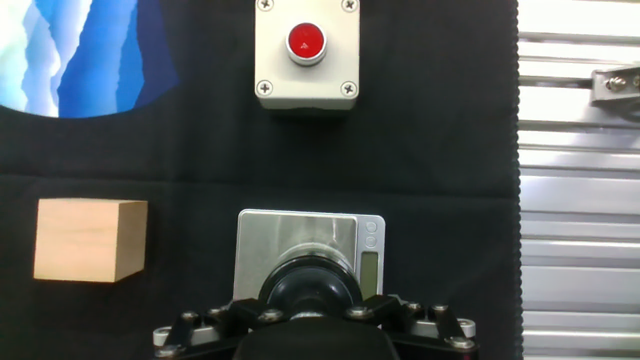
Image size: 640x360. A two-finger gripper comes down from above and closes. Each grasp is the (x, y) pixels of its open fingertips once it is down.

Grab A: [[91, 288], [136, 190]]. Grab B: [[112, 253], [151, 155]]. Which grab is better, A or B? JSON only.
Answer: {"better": "A", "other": "finger_hits_object"}

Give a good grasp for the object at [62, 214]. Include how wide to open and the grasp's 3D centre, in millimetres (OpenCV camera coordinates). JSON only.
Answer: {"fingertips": [[89, 187], [96, 286]], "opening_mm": 80, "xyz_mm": [-186, 49, 368]}

